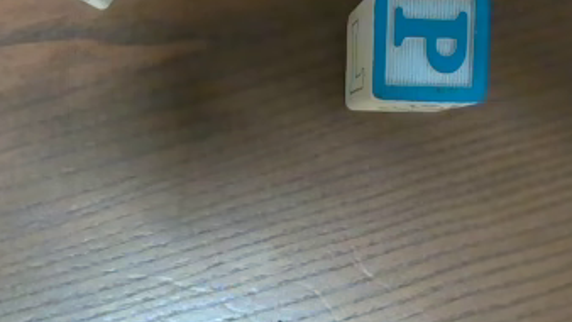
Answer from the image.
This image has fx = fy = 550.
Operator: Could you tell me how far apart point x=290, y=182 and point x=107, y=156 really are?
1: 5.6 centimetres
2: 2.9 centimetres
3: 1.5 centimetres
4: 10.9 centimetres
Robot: 1: 5.6 centimetres
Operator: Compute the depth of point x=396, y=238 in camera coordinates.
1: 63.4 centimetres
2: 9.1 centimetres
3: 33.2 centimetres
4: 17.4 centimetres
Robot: 4: 17.4 centimetres
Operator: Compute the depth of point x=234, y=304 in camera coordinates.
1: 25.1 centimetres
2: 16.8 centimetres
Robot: 2: 16.8 centimetres
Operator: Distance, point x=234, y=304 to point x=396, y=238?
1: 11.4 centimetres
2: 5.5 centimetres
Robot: 2: 5.5 centimetres
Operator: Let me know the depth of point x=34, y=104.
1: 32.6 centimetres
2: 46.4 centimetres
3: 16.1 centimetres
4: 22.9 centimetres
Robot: 3: 16.1 centimetres
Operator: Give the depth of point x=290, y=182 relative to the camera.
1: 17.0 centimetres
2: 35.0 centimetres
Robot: 1: 17.0 centimetres
